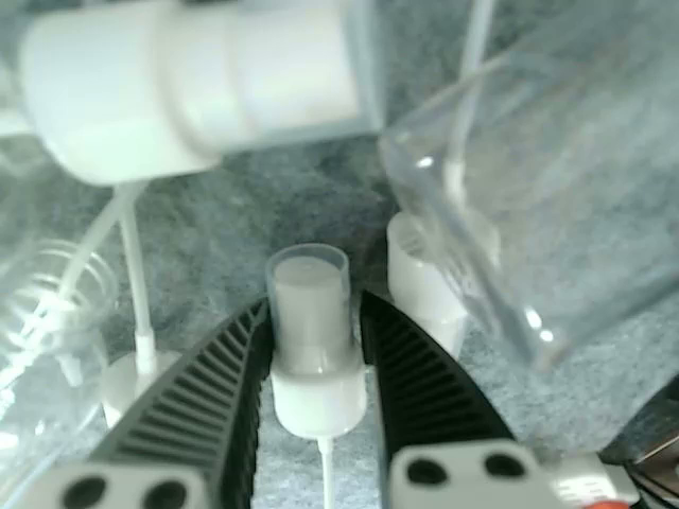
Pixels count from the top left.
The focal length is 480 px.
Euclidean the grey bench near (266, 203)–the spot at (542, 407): 0.129 metres
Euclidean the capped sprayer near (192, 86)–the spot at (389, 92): 0.039 metres
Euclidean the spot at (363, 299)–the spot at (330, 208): 0.028 metres
